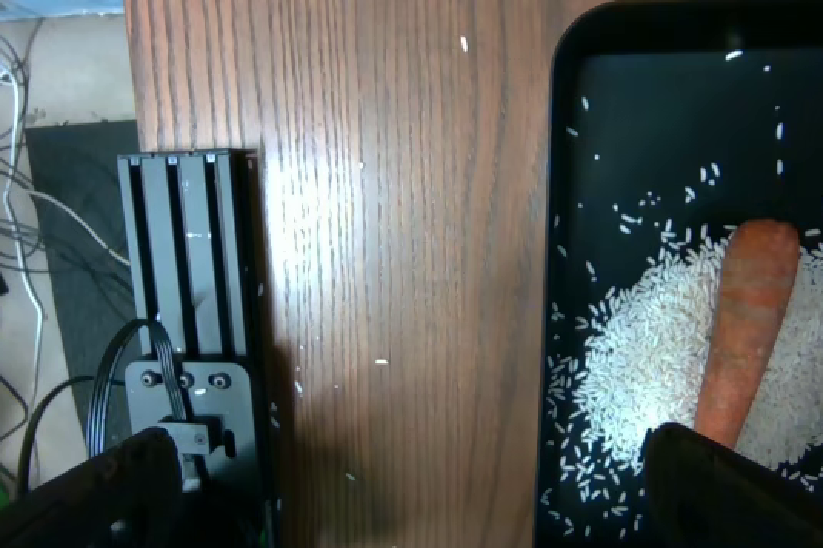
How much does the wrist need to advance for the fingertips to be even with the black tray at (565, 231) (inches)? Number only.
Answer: 6.2
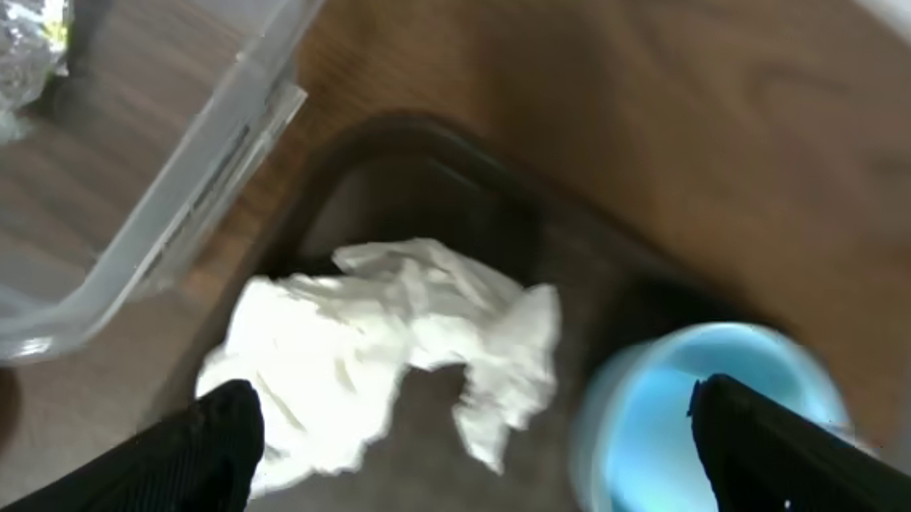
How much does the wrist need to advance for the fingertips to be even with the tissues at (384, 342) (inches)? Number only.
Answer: 2.8
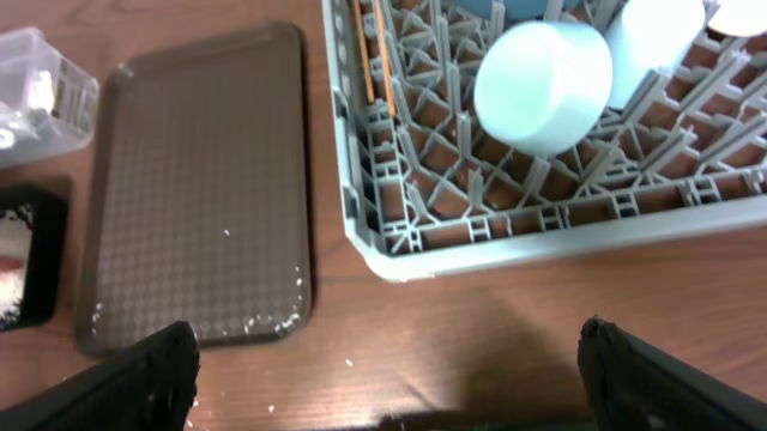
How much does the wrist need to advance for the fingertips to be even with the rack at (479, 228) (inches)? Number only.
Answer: 10.7
